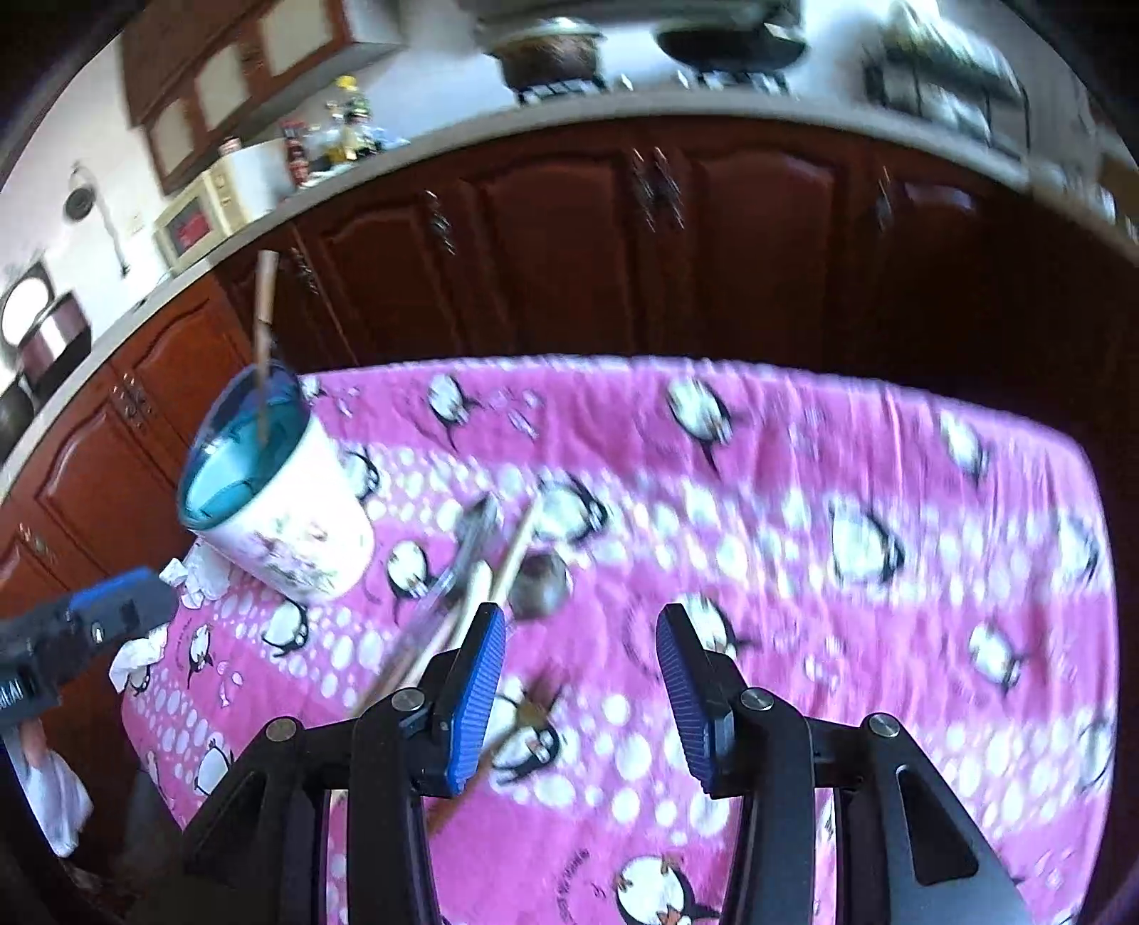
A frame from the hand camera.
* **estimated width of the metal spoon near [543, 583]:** 3.3 cm
